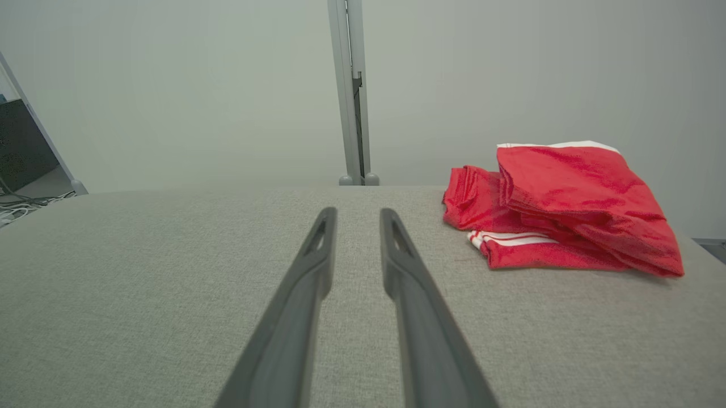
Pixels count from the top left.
Query: The point at <598, 307> is how far from the camera?
Result: Around 22.5 cm.
Query: what is distance of the point at <503, 319> to the camera
Result: Around 22.3 cm.
Query: What distance separates the point at <614, 344> from the camera?
Result: Around 19.8 cm.
Query: quick check: the point at <353, 64> or the point at <549, 377> closer to cam?
Result: The point at <549, 377>.
